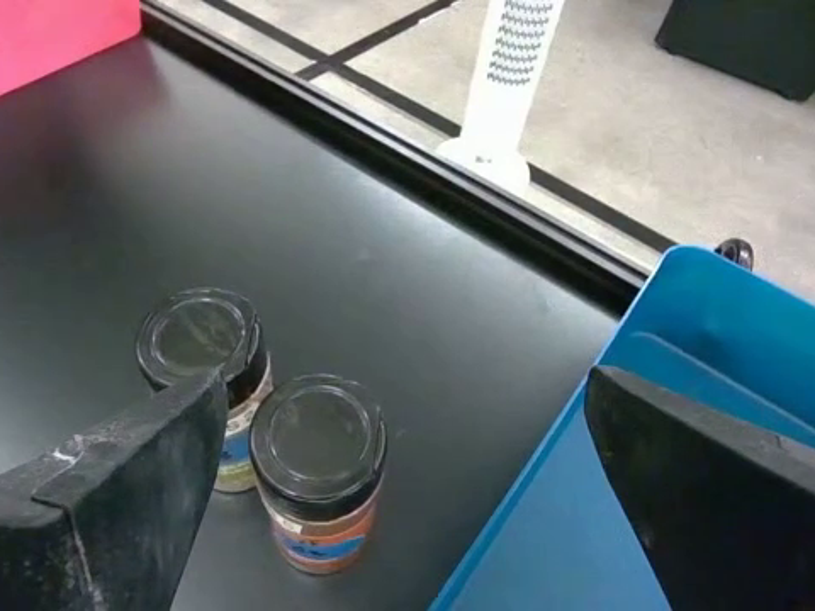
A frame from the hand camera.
### Would you need to subtract from the blue plastic bin at (719, 336)'s x-coordinate to reach the centre's x? Format: JSON
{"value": "yes"}

### Sliding the blue plastic bin at (719, 336) straight sideways out of the frame, which way is the shorter trip, right or left? Format: JSON
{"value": "right"}

